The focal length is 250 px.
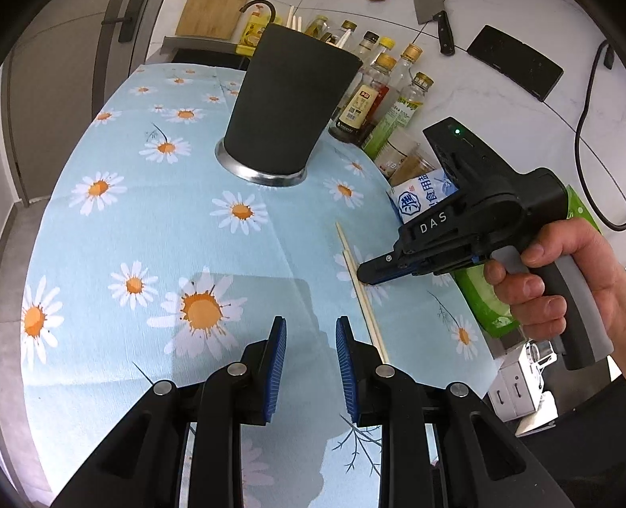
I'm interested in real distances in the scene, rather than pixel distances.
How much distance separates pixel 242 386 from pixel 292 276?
0.131 m

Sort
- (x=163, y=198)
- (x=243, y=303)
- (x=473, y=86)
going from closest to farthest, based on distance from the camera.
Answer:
(x=243, y=303) → (x=163, y=198) → (x=473, y=86)

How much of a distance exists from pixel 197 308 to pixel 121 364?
0.065 m

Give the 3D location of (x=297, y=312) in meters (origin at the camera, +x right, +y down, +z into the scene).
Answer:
(-0.011, 0.043, 0.181)

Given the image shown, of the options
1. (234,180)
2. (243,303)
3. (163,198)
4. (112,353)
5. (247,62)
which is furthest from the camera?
(247,62)

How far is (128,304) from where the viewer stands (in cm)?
12.5

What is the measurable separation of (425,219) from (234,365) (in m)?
0.137

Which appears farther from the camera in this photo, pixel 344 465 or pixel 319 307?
pixel 319 307

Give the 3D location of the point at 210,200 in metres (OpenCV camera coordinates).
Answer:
(-0.095, -0.050, 0.211)

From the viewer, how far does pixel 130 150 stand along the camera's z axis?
0.202 m

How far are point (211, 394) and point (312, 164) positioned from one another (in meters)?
0.318

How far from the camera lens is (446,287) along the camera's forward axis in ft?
0.967

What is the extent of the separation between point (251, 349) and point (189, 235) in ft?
0.405

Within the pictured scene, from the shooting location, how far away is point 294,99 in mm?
194

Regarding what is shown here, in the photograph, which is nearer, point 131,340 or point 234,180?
point 131,340

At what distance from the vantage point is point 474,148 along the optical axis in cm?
13.4

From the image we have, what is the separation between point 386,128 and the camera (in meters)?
0.399

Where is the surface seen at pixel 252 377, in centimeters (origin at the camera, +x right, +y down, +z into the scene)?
(-2.1, 4.3, 7.6)

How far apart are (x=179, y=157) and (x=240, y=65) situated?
0.941 m

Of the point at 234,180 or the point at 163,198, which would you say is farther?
the point at 234,180

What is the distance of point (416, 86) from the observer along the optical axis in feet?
1.101

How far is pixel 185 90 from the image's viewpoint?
13.71 inches

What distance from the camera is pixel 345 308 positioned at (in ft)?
0.665
